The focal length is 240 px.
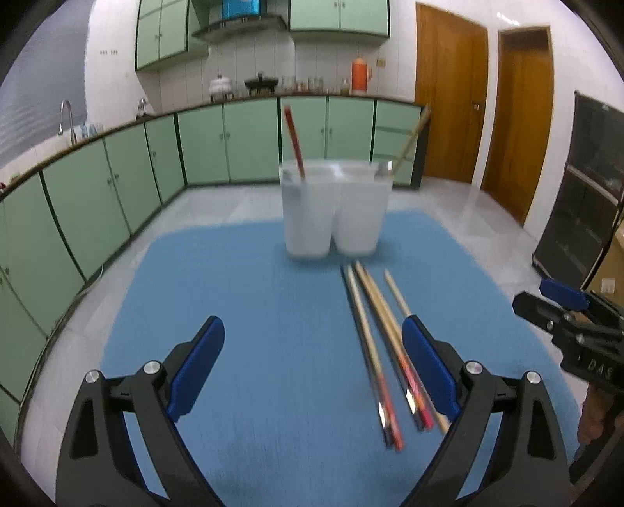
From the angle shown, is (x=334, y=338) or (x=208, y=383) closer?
(x=208, y=383)

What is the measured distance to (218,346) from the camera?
97 millimetres

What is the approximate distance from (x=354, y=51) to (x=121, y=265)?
100.22 inches

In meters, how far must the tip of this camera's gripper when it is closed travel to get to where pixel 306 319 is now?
0.130

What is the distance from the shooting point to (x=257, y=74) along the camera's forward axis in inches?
69.80

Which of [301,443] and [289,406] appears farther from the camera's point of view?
[289,406]

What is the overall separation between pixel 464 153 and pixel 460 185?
383 millimetres

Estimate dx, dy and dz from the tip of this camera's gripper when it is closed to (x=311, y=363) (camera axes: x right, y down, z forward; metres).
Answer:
(-0.002, 0.067, 0.082)

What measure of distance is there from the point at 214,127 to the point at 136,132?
67.5 cm

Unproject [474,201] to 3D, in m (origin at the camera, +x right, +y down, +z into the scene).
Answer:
(1.527, -0.518, 1.873)

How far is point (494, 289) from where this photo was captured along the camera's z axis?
0.285m

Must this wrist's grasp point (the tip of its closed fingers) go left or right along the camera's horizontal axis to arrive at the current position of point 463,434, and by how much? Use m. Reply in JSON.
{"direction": "right", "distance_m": 0.038}

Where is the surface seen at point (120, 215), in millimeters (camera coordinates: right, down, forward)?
(-1215, -256, 1131)

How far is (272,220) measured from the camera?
43.1cm

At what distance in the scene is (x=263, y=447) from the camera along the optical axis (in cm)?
14.4

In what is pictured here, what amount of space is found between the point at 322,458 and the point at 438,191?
7.660 ft

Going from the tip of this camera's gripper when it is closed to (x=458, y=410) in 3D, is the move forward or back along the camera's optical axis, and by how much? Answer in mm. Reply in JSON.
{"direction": "back", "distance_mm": 79}

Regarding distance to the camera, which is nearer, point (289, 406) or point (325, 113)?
point (289, 406)

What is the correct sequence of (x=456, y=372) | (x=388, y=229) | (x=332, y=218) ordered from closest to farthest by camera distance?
(x=456, y=372)
(x=332, y=218)
(x=388, y=229)

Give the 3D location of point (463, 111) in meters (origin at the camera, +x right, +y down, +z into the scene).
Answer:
(1.599, -1.544, 1.837)

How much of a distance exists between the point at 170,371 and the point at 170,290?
264mm

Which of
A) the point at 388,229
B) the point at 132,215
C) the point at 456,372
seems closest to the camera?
the point at 456,372

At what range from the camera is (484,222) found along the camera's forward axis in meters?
1.559

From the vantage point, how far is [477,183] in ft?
7.395

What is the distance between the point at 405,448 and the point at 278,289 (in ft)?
0.743

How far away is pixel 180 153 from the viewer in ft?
5.765

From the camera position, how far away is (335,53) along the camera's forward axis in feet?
5.366
